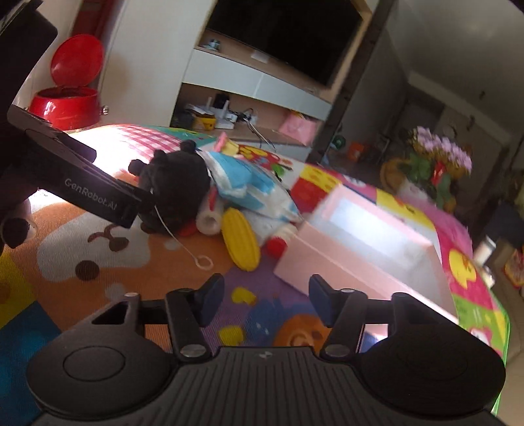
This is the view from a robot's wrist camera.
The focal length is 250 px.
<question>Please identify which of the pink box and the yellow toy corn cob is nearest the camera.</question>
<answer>yellow toy corn cob</answer>
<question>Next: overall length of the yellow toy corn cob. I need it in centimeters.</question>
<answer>6.6</answer>
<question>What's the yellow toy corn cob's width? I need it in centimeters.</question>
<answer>2.9</answer>
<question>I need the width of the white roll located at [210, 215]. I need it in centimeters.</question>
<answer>2.4</answer>
